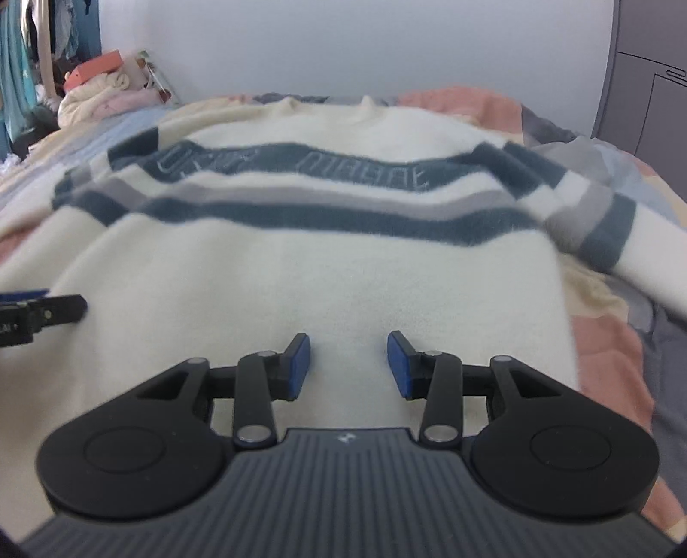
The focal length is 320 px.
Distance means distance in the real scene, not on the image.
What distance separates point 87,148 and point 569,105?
1949mm

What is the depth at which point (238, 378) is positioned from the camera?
0.079m

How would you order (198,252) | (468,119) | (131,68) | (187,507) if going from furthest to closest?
1. (131,68)
2. (468,119)
3. (198,252)
4. (187,507)

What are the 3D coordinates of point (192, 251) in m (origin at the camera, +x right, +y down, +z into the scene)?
(-0.109, -0.011, 0.203)

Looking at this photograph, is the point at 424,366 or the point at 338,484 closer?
the point at 338,484

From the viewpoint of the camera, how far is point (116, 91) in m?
1.239

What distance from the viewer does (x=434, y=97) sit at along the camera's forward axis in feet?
1.740

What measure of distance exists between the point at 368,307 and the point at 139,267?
0.542 feet

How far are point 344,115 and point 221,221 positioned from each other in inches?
13.57

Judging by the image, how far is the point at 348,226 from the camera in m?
0.225

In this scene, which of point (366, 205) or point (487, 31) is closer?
point (366, 205)

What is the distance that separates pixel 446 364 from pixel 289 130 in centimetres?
41.9

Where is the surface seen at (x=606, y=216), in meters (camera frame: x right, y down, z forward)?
(0.256, -0.051, 0.235)

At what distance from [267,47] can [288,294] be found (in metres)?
1.663

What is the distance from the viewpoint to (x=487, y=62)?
3.872 feet

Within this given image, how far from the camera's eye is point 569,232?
0.222 meters

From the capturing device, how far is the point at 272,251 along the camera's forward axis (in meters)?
0.207

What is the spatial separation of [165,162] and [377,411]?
1.221 ft

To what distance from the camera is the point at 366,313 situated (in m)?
0.155

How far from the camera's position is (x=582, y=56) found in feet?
3.235

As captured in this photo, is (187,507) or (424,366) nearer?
(187,507)

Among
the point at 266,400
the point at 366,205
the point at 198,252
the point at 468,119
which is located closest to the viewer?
the point at 266,400

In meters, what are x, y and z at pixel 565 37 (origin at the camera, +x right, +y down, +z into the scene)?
(1.058, -1.121, 0.955)
